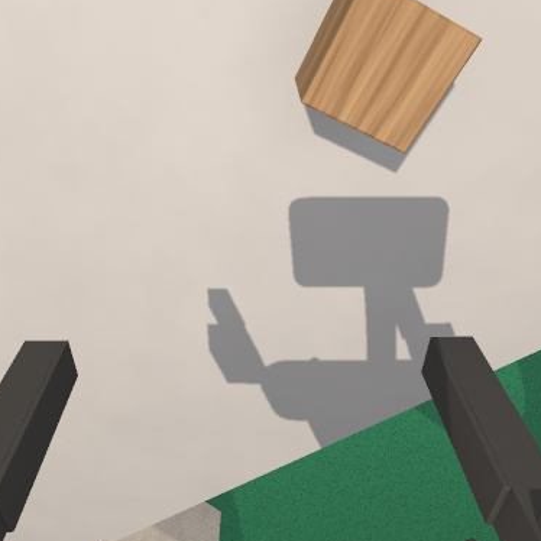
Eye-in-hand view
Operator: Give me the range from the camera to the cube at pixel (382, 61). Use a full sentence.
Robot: The cube at pixel (382, 61) lies at roughly 5.5 in from the camera.
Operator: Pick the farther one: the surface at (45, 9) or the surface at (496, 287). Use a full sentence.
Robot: Of the surface at (45, 9) and the surface at (496, 287), the camera is farther from the surface at (496, 287).
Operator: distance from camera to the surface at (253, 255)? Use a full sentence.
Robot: Along the camera's viewing axis, the surface at (253, 255) is 8.9 in out.
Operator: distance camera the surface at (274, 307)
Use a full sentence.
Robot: The camera is separated from the surface at (274, 307) by 9.7 in.
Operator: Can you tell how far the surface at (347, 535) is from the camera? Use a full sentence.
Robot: From where the picture was taken, the surface at (347, 535) is about 78.7 in away.
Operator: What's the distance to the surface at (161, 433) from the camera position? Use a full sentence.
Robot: Along the camera's viewing axis, the surface at (161, 433) is 12.0 in out.
